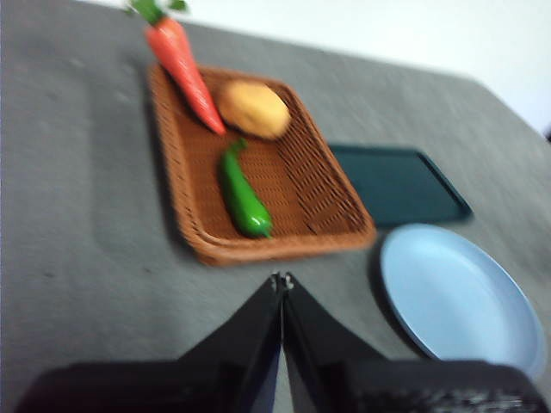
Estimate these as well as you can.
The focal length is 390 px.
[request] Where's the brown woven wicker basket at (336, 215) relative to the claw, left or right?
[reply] right
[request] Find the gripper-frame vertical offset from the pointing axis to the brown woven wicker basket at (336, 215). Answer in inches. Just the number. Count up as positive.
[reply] -3.3
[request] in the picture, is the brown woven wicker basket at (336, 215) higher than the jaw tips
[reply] yes
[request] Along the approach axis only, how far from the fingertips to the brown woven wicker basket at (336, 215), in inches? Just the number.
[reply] 10.9
